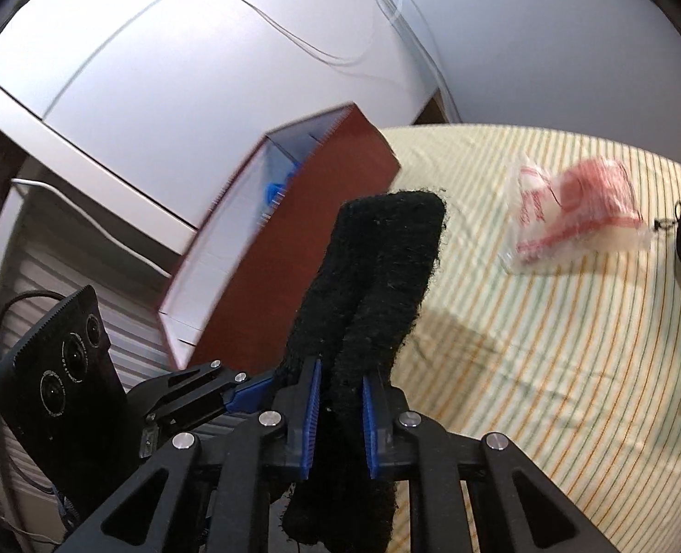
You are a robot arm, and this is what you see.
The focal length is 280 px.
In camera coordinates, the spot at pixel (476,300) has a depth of 19 cm.
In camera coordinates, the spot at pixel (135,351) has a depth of 42 cm.
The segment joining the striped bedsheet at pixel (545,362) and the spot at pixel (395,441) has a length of 13 cm.
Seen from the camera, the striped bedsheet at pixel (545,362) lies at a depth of 14 cm.
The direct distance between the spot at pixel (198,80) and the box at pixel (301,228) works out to 27 cm.
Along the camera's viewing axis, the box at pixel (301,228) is 23 cm out.
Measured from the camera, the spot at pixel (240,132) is 34 cm away.
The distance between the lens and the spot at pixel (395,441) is 7 cm.
